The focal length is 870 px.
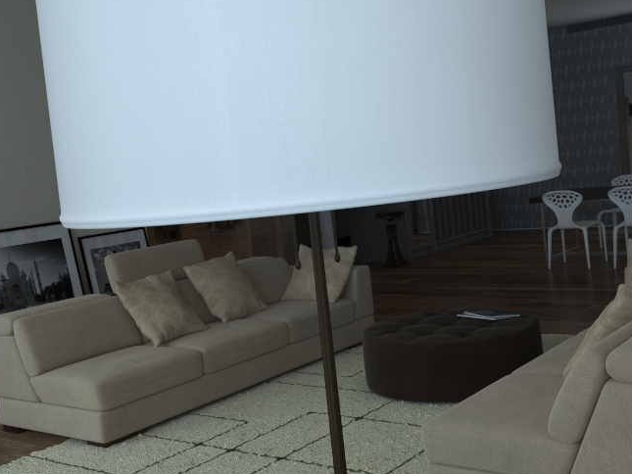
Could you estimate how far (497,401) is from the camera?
346 centimetres

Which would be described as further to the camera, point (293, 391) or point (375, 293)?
point (375, 293)

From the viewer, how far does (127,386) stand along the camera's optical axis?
15.4 ft

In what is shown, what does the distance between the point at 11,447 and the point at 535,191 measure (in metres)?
10.0

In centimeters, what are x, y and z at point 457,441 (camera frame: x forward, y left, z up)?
(324, -52, -75)

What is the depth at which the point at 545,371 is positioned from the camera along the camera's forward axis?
12.7 feet

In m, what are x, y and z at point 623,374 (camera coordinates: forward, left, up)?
(2.82, -0.99, -0.44)

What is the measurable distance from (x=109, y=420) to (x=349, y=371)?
1.70 metres

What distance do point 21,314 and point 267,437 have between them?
5.51 ft

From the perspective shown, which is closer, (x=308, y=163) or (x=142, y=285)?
(x=308, y=163)

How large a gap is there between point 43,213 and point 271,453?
3489mm

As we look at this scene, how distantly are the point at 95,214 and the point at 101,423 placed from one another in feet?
12.5

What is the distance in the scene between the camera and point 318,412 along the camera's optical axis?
4.85 meters

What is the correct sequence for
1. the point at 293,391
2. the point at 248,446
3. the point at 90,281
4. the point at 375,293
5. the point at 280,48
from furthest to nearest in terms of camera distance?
the point at 375,293 → the point at 90,281 → the point at 293,391 → the point at 248,446 → the point at 280,48

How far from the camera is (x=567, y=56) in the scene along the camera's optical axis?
1273 centimetres

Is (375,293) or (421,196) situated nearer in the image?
(421,196)

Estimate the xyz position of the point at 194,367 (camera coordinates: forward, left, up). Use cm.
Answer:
(509, 71, -76)

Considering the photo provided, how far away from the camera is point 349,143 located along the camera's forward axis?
0.91 meters

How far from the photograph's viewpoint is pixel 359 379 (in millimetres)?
5472

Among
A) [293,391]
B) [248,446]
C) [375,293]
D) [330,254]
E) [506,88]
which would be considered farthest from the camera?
[375,293]

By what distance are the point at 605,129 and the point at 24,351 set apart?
9.86 m

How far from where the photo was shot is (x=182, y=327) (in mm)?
5478

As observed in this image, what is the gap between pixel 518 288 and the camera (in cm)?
827
